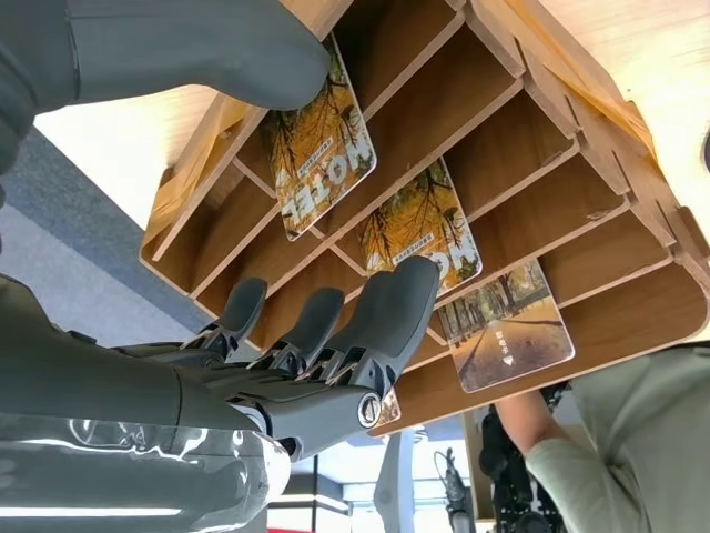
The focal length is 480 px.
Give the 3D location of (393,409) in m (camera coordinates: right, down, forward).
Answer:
(0.019, 0.071, 0.238)

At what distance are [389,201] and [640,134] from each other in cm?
9.9

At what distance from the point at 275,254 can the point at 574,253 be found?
0.433 ft

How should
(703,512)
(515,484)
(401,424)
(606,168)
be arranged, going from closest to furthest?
(606,168), (401,424), (703,512), (515,484)

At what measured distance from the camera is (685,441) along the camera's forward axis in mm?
648

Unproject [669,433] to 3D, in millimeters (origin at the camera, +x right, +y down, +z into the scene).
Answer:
(432, 230, 664)

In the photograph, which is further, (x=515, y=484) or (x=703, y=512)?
(x=515, y=484)

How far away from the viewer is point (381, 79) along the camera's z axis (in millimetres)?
162

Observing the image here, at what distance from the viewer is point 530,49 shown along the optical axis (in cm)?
15.4

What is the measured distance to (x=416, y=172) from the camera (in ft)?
0.556

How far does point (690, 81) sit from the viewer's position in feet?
0.798

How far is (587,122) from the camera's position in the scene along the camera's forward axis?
156mm

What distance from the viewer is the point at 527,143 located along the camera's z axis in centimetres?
16.1

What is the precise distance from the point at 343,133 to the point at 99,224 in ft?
5.589

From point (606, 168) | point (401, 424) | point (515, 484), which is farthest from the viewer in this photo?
point (515, 484)

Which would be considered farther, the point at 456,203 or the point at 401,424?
the point at 401,424

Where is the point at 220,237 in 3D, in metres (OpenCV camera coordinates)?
(-0.071, -0.016, 0.251)

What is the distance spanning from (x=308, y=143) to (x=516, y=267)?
8.9cm

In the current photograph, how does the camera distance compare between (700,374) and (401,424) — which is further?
(700,374)

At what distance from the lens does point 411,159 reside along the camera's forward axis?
16.9 cm

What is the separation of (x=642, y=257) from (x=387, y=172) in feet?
0.301

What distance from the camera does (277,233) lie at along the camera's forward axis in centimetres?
23.8

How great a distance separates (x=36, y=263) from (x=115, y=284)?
353 mm
